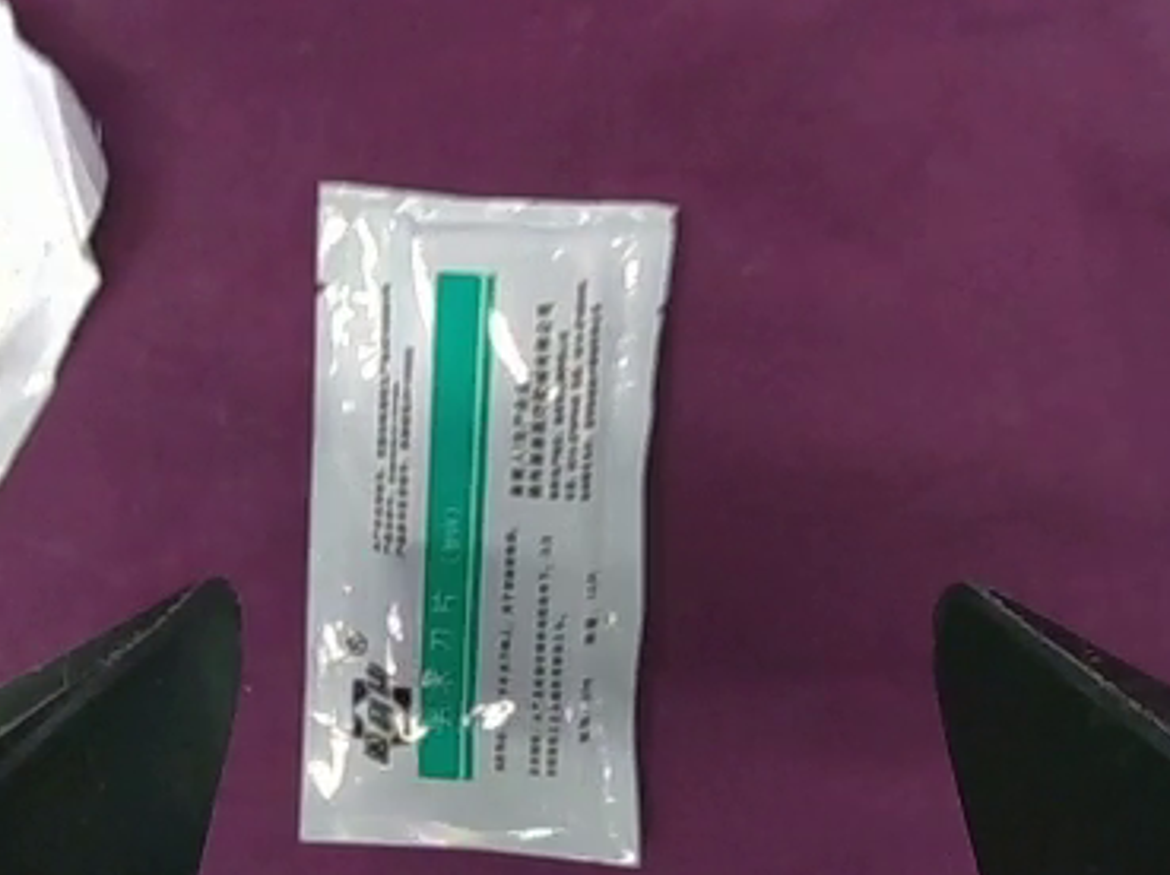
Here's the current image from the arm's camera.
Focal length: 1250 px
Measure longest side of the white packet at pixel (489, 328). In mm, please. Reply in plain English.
93 millimeters, roughly.

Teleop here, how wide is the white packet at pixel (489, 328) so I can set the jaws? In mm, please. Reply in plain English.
That'd be about 46 millimeters.

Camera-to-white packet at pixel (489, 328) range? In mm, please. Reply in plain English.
167 millimeters from the camera.

